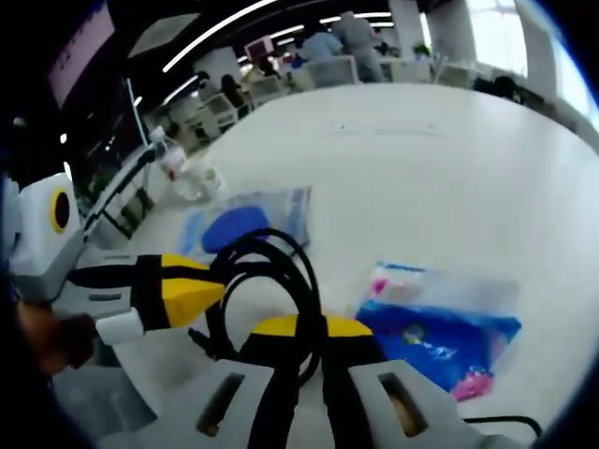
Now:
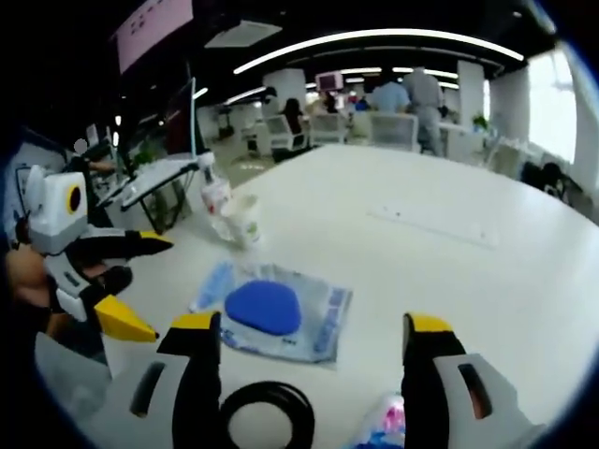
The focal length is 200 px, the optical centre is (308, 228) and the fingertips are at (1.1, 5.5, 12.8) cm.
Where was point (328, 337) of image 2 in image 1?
[296, 224]
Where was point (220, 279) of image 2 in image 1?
[193, 227]
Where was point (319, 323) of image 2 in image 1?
[285, 218]
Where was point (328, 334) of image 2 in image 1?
[296, 222]
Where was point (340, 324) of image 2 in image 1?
[305, 211]
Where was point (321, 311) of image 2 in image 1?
[285, 209]
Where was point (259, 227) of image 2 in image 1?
[218, 173]
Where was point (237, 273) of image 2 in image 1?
[207, 215]
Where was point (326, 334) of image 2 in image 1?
[293, 223]
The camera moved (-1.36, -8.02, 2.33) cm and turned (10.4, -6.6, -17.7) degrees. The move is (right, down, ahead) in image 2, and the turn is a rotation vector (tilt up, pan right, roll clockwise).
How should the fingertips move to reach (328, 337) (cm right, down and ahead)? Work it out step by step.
Same point in image 1: (296, 224)
Lens distortion: too large to triangulate
Estimated depth ≈ 18.8 cm
Right of the camera ≈ 2.2 cm
Down from the camera ≈ 11.5 cm
Offset = (right, down, depth) − fingertips = (2.2, 11.5, 18.8) − (1.1, 5.5, 12.8) = (1.1, 6.0, 6.0) cm
Is that point where the fingertips would close? no
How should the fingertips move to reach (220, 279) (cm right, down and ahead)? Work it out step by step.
Same point in image 1: (193, 227)
Lens distortion: too large to triangulate
Estimated depth ≈ 28.2 cm
Right of the camera ≈ -13.7 cm
Down from the camera ≈ 7.9 cm
Offset = (right, down, depth) − fingertips = (-13.7, 7.9, 28.2) − (1.1, 5.5, 12.8) = (-14.8, 2.4, 15.4) cm
Is that point where the fingertips would close? no
